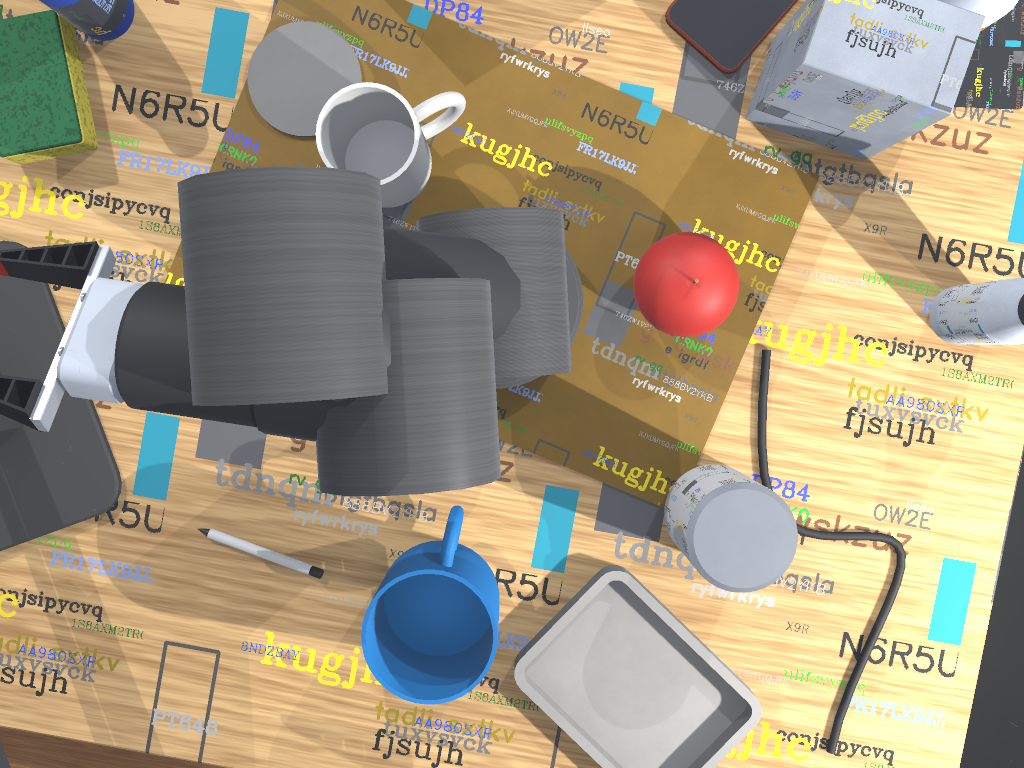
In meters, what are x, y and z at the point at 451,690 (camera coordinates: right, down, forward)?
(-0.041, 0.210, 0.712)

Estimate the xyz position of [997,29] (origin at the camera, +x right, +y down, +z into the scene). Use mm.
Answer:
(365, -267, 784)

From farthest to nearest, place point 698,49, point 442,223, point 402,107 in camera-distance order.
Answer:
point 698,49 → point 402,107 → point 442,223

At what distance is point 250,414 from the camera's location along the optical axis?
534 millimetres

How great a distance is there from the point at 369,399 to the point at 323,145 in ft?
0.83

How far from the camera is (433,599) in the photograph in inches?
31.39

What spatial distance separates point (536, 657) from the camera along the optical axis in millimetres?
800

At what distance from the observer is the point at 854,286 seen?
0.79 m

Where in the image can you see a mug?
(433, 621)

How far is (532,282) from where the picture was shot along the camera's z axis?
0.65 metres

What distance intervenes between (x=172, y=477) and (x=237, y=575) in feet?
0.30

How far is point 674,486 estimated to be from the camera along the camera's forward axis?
78.4 centimetres

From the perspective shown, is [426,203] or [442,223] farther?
[426,203]

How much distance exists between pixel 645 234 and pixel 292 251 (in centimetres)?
38.4

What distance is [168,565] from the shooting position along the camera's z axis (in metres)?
0.80

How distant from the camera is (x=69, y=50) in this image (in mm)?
764

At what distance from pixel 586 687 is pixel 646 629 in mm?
64

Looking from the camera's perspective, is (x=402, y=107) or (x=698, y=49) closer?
(x=402, y=107)
